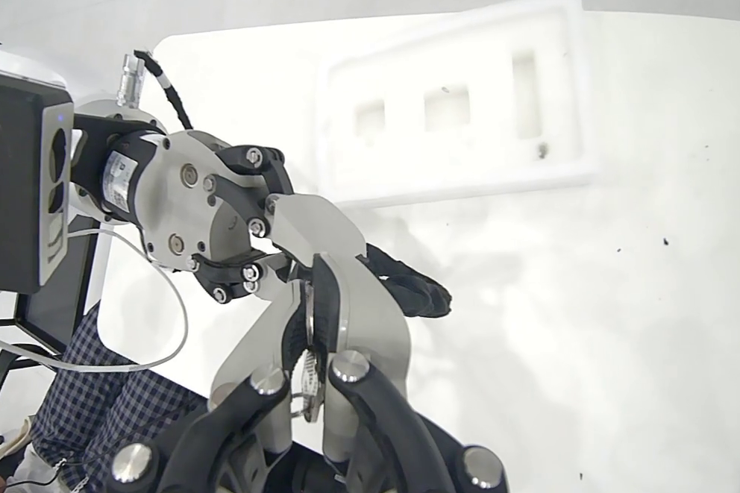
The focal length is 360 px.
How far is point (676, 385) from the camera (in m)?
0.334
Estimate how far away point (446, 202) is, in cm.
43.5
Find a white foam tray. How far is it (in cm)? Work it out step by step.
Pixel: (450, 118)
Opposite edges: (317, 115), (589, 85)
Apparent size = √((589 − 317)² + (115 − 85)²) = 274 px
Real size ≈ 30.7 cm
Depth = focal length × real size ÷ apparent size = 360 × 30.7 ÷ 274 = 40.3 cm
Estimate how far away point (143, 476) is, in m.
0.068
